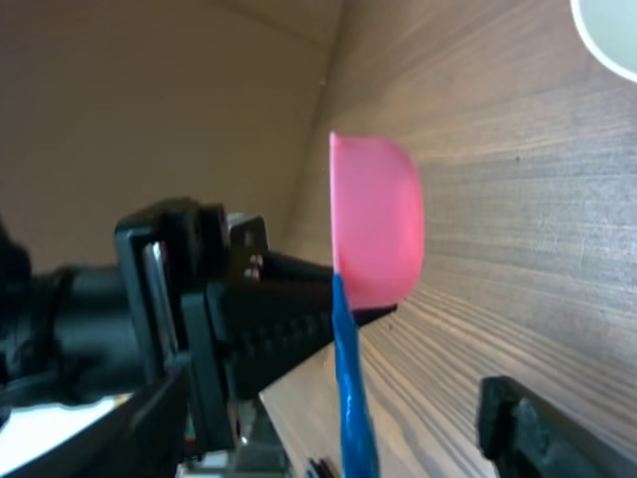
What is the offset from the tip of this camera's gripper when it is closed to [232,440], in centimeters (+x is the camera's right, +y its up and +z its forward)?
(-3.7, -4.2, 7.0)

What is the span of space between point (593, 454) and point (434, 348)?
1.032ft

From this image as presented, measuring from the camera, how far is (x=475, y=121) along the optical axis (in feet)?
1.24

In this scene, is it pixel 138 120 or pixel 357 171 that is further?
pixel 138 120

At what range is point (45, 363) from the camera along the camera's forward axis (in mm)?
162

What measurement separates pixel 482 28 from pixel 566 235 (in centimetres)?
24.2

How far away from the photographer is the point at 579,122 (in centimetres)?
27.5

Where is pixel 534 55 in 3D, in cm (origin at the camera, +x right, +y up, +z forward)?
(17.1, 14.5, 32.9)

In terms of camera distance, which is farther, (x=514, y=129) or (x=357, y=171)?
(x=514, y=129)

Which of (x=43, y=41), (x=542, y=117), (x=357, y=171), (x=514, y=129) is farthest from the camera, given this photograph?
(x=43, y=41)

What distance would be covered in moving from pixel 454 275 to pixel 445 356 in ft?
0.22

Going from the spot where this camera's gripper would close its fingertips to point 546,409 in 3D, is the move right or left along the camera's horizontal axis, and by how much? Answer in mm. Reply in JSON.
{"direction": "right", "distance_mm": 35}

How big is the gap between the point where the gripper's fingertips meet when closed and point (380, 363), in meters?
0.36

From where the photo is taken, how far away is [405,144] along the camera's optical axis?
0.49 metres

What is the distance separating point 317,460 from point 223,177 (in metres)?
0.52

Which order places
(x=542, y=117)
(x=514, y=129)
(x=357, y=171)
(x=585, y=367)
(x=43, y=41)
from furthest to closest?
(x=43, y=41) → (x=514, y=129) → (x=542, y=117) → (x=585, y=367) → (x=357, y=171)

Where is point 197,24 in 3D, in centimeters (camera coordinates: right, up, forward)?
(-21.5, 38.2, 77.3)

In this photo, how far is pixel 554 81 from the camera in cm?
30.4

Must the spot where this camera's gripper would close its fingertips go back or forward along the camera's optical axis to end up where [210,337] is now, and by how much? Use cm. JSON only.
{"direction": "forward", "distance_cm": 6.3}

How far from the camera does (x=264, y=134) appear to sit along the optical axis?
825 millimetres

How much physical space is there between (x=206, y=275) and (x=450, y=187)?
0.932ft

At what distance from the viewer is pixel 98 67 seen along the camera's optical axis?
29.27 inches

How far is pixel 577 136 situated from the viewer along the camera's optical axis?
10.78 inches

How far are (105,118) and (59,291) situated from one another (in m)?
0.68

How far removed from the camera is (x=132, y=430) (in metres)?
0.07

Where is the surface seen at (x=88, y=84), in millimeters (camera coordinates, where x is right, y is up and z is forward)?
(-388, 262, 743)
